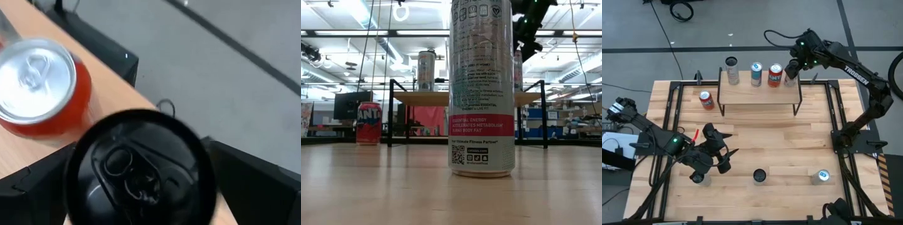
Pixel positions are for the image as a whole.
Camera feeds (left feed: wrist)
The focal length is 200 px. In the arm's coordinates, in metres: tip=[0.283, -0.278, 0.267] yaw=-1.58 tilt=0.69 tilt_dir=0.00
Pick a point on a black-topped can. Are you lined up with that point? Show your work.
Black-topped can: pixel (139, 170)
Going straight down, the gripper lands at: (147, 147)
Error right in the picture ≈ -0.006 m
Error up in the picture ≈ -0.013 m
Picture right, in the arm's axes = (cos(yaw), sin(yaw)) = (cos(-1.58), sin(-1.58)) = (-0.009, -1.000)
Picture up, in the arm's axes = (-sin(yaw), cos(yaw)) = (1.000, -0.009)
Move = error right × picture right + error up × picture up = -0.006 × (-0.009, -1.000) + (-0.013) × (1.000, -0.009) = (-0.013, 0.006) m
Target = tip + move = (0.283, -0.278) + (-0.013, 0.006) = (0.270, -0.272) m
Length of the move = √((-0.013)² + 0.006²) = 0.014 m
Lined up (within 0.02 m)? 0.014 < 0.02, so yes
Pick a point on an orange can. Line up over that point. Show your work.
Orange can: pixel (35, 87)
Going straight down, the gripper lands at: (147, 147)
Error right in the picture ≈ -0.063 m
Error up in the picture ≈ 0.033 m
Picture right, in the arm's axes = (cos(yaw), sin(yaw)) = (cos(-1.58), sin(-1.58)) = (-0.009, -1.000)
Picture up, in the arm's axes = (-sin(yaw), cos(yaw)) = (1.000, -0.009)
Move = error right × picture right + error up × picture up = -0.063 × (-0.009, -1.000) + 0.033 × (1.000, -0.009) = (0.034, 0.063) m
Target = tip + move = (0.283, -0.278) + (0.034, 0.063) = (0.317, -0.215) m
Length of the move = √(0.034² + 0.063²) = 0.072 m
Already lined up (within 0.02 m)? 0.072 ≥ 0.02, so no
